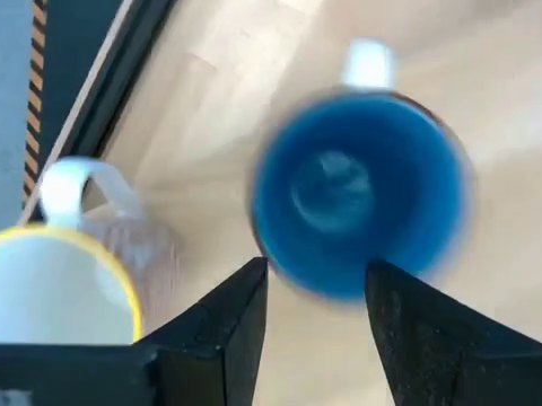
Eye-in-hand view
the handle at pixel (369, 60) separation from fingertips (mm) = 230
